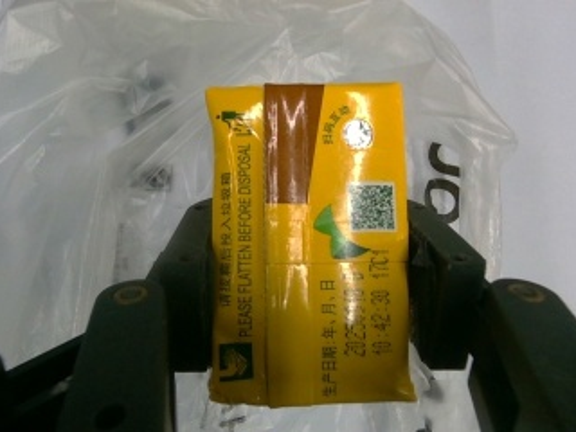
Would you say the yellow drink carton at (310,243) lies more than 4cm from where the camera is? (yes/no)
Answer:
yes
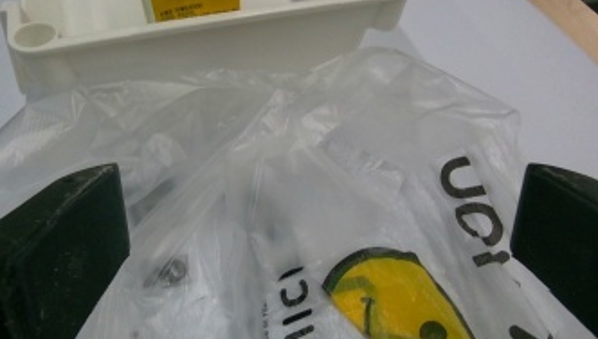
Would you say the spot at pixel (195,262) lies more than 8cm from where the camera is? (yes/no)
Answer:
yes
